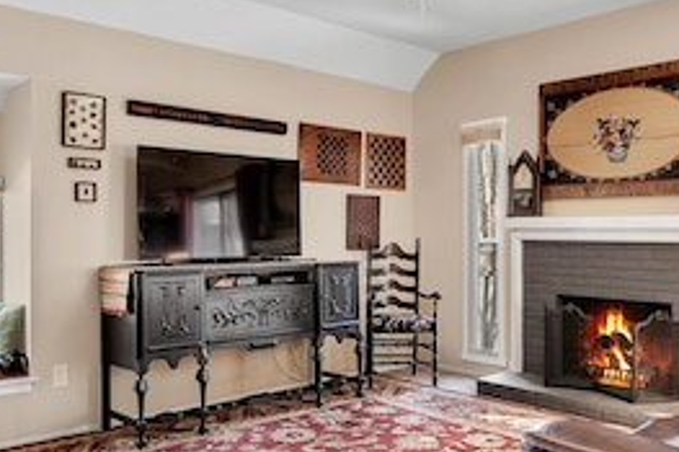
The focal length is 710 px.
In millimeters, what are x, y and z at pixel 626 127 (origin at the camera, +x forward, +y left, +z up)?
(4748, -1982, 676)

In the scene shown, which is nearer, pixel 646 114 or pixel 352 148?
pixel 646 114

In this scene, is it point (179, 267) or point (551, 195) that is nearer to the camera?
point (179, 267)

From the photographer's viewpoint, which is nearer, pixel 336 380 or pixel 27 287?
pixel 27 287

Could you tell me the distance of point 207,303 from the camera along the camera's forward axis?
4.43 metres

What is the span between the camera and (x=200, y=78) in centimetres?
490

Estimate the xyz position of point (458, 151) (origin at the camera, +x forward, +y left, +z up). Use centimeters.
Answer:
(586, -101, 63)

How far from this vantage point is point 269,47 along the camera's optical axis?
203 inches

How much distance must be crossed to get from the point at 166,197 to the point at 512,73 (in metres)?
2.80

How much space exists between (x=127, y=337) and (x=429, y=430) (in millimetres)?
1880

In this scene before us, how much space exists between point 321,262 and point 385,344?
4.51 ft

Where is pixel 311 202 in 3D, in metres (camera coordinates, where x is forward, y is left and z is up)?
(5.53, 0.20, 0.18)

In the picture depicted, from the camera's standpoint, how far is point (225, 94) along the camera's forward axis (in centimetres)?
502

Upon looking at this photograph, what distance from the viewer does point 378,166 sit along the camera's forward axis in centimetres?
599

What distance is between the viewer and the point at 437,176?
602 centimetres

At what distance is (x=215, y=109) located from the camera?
4.96 m

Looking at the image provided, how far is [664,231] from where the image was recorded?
448 cm

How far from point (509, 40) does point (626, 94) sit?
3.73 feet

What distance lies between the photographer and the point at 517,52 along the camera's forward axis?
17.8 feet

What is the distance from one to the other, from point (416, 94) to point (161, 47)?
241cm

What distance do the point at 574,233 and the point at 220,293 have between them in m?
2.48
